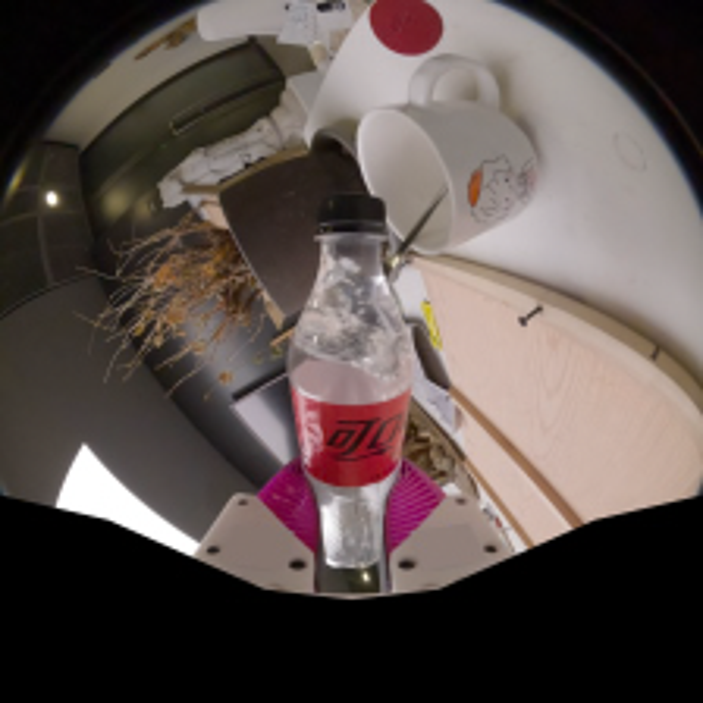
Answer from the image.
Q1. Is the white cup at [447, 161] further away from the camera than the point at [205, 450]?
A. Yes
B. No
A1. B. No

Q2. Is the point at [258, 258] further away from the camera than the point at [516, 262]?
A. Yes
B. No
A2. A. Yes

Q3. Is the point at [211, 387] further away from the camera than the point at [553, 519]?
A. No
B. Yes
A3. B. Yes

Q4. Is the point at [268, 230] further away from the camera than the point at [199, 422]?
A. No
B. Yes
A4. A. No

